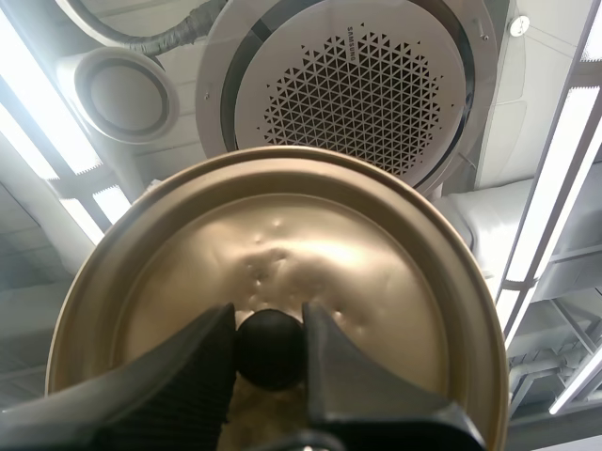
<question>For this image, determine the depth of the spot at (515,259). Report lengths in feet. Round it. Digits only.</question>
<answer>6</answer>
<question>How far away does the spot at (515,358) sit from the point where this was shot? Report lengths in feet. Round it. Digits only.</question>
<answer>10</answer>
<question>So how much further back is the spot at (558,369) than the spot at (554,217), then? Report lengths in feet. Round it. Digits only.</question>
<answer>5</answer>
<question>Judge whether the spot at (23,132) lies more than 7 feet away from the camera.</question>
<answer>no</answer>
<question>Looking at this photo, what's the depth of the spot at (556,50)? Report lengths in feet. Round it. Digits only.</question>
<answer>5</answer>
